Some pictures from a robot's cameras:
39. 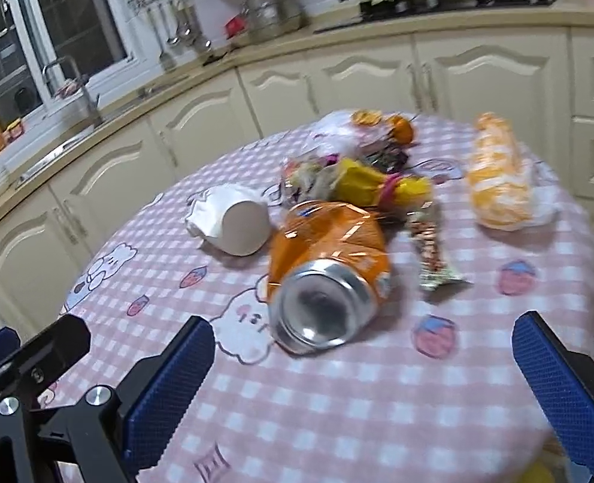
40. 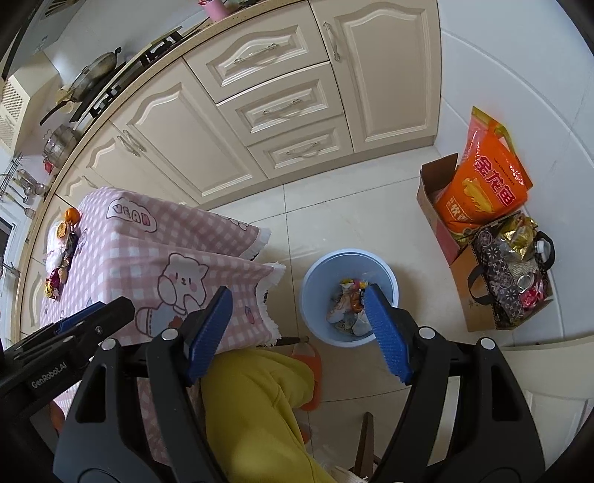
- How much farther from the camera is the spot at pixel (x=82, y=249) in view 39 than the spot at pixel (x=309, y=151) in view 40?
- 8.2 in.
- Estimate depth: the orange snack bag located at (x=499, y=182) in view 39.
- Approx. 9.0 in.
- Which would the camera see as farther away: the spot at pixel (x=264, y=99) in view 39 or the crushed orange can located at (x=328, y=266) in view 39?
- The spot at pixel (x=264, y=99) in view 39.
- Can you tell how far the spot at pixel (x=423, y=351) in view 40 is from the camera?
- Approx. 2.5 in.
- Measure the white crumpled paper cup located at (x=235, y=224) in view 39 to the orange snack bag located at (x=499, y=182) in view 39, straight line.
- Approx. 8.4 in.
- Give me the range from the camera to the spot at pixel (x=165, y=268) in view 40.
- Approx. 8.8 in.
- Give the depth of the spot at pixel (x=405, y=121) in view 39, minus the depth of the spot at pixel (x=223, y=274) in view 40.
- 2.9 in.
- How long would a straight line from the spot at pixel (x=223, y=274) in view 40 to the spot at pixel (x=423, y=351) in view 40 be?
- Approx. 11.3 in.
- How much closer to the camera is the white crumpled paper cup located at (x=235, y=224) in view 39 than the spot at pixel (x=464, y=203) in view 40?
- 9.9 in.
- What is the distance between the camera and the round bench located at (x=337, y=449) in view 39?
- Approx. 6.7 in.
